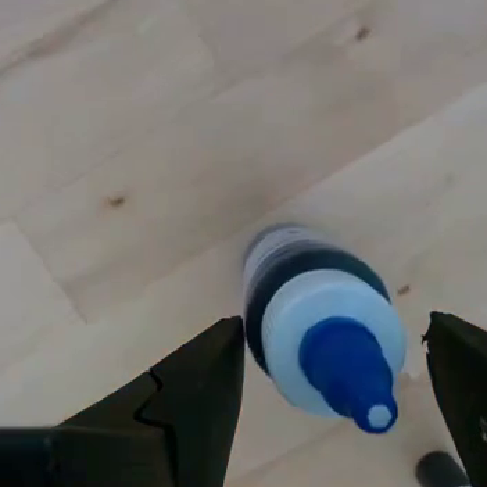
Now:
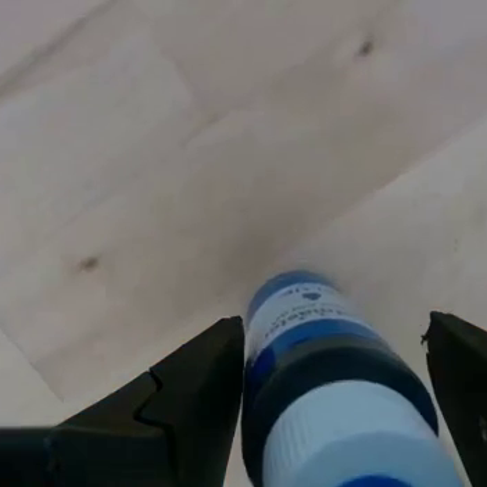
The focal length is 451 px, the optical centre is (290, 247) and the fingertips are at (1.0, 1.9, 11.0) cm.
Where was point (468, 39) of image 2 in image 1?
[446, 32]
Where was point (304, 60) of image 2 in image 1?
[309, 39]
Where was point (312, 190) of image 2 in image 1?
[309, 151]
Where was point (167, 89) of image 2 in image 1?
[191, 56]
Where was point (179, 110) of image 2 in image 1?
[200, 73]
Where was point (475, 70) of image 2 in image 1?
[451, 59]
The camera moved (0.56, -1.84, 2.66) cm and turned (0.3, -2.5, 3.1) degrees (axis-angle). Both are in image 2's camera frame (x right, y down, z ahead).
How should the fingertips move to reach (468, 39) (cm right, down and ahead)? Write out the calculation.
Same point in image 1: (446, 32)
Lens distortion: small
With the camera's turn undone = (446, 32) rotated by (-0.3, 2.5, -3.1) degrees = (456, 23)
Shift in y = 23 - 39 = -16 px
Pixels from centre = 23 - 247 = -224 px
Depth = (focal length * move down - pixels from centre * move ahead) / shift = (451 * (-1.84) - (-224) * 2.66) / (-16) = (-829.84 - (-595.84)) / (-16) = -234 / (-16) = 14.6 cm
Right of the camera = (x - centre x) * depth / focal length = (468 - 290) * 14.6 / 451 = 5.8 cm
Down from the camera = (y - centre y) * depth / focal length = (39 - 247) * 14.6 / 451 = -6.7 cm
Offset = (right, down, depth) - fingertips = (5.8, -6.7, 14.6) - (1.0, 1.9, 11.0) = (4.8, -8.6, 3.6) cm
Would closing now pinch that exact spot? no
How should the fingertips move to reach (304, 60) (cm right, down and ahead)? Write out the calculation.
Same point in image 1: (309, 39)
Lens distortion: small
With the camera's turn undone = (309, 39) rotated by (-0.3, 2.5, -3.1) degrees = (317, 40)
Shift in y = 40 - 60 = -20 px
Pixels from centre = 40 - 247 = -207 px
Depth = (focal length * move down - pixels from centre * move ahead) / shift = (451 * (-1.84) - (-207) * 2.66) / (-20) = (-829.84 - (-550.62)) / (-20) = -279.22 / (-20) = 14.0 cm
Right of the camera = (x - centre x) * depth / focal length = (304 - 290) * 14.0 / 451 = 0.4 cm
Down from the camera = (y - centre y) * depth / focal length = (60 - 247) * 14.0 / 451 = -5.8 cm
Offset = (right, down, depth) - fingertips = (0.4, -5.8, 14.0) - (1.0, 1.9, 11.0) = (-0.6, -7.7, 3.0) cm
Would closing now pinch that exact spot? no
